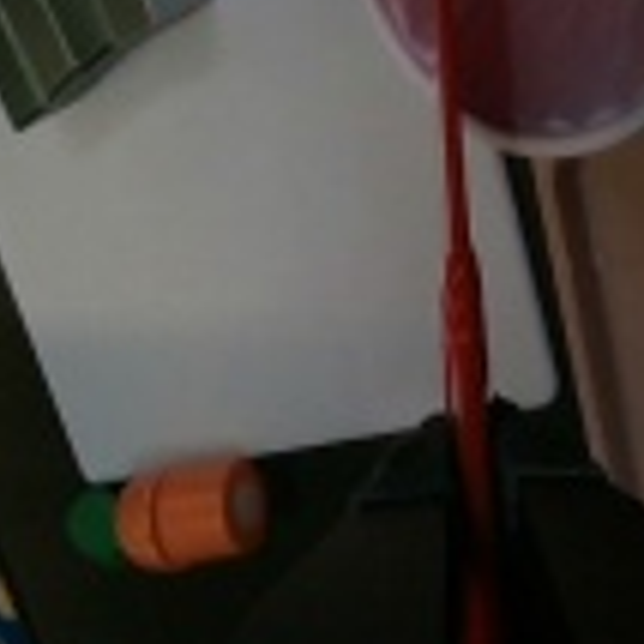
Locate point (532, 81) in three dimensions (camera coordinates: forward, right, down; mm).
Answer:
(236, 54, -46)

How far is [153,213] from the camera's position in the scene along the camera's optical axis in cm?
43.7

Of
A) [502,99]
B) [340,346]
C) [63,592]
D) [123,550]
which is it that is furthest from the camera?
[63,592]

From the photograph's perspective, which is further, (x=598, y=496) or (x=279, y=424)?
(x=279, y=424)

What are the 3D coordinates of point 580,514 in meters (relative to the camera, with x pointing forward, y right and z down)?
(0.099, 0.028, 0.016)

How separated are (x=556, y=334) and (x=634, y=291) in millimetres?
34

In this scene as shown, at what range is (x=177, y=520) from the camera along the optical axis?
452 millimetres

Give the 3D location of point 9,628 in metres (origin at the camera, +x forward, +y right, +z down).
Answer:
(0.835, -0.266, 0.198)

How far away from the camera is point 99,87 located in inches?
16.88

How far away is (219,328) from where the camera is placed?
17.28 inches

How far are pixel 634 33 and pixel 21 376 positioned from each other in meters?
0.387

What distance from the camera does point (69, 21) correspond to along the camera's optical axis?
37.1 cm

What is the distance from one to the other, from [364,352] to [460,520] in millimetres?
294

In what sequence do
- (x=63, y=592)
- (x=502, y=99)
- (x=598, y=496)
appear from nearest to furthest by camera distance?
(x=598, y=496), (x=502, y=99), (x=63, y=592)

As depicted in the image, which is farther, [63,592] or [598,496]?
[63,592]

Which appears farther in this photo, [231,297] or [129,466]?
[129,466]

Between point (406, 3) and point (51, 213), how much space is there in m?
0.278

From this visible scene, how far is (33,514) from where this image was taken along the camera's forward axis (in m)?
0.563

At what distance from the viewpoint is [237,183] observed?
1.337 ft

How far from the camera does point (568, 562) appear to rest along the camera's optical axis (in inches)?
3.58

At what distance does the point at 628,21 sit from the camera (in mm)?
234

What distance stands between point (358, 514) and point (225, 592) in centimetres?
40.8

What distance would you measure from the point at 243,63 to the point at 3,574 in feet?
1.095
